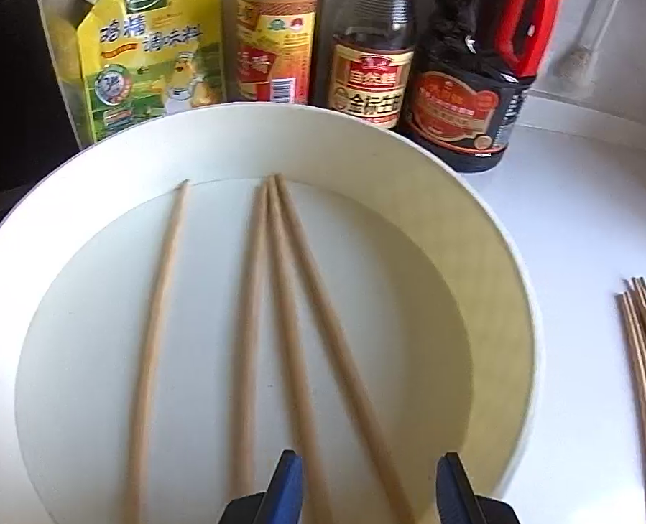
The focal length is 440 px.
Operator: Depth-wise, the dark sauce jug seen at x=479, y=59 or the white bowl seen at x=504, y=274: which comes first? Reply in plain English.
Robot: The white bowl.
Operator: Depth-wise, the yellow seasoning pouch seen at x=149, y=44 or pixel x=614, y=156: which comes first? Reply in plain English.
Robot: The yellow seasoning pouch seen at x=149, y=44.
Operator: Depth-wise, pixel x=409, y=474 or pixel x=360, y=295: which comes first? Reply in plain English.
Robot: Pixel x=409, y=474.
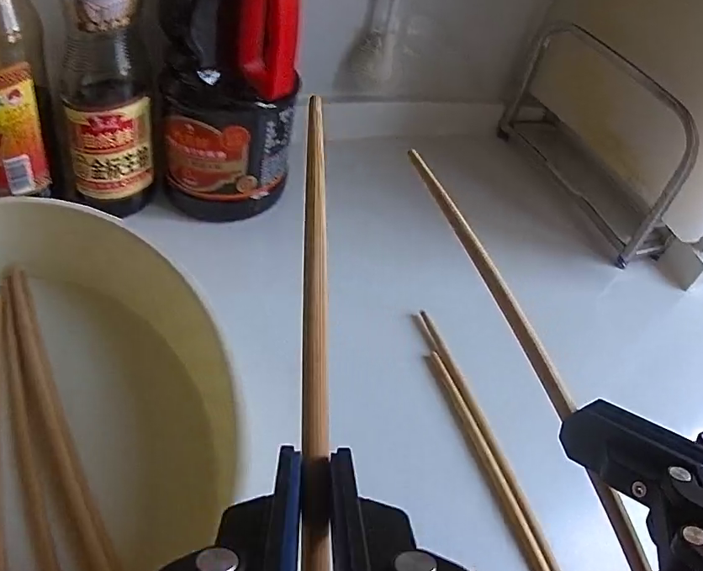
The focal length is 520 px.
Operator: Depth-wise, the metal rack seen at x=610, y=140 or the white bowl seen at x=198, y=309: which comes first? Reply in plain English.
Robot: The white bowl.
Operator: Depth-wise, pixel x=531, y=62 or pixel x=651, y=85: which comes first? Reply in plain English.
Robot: Pixel x=651, y=85.
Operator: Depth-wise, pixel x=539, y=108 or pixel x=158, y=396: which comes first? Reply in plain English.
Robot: Pixel x=158, y=396.
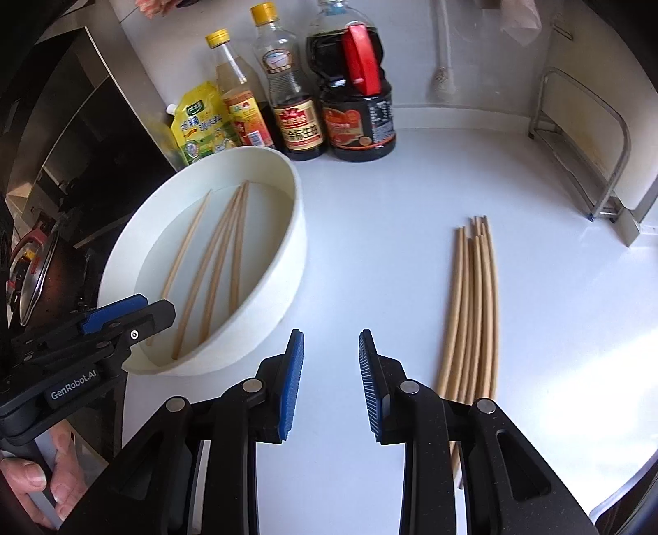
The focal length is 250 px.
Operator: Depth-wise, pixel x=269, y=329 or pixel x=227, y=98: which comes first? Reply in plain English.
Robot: Pixel x=269, y=329.
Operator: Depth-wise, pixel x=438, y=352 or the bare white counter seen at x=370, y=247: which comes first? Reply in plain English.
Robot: Pixel x=438, y=352.
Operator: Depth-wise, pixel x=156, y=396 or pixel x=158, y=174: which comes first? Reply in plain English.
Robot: Pixel x=156, y=396.
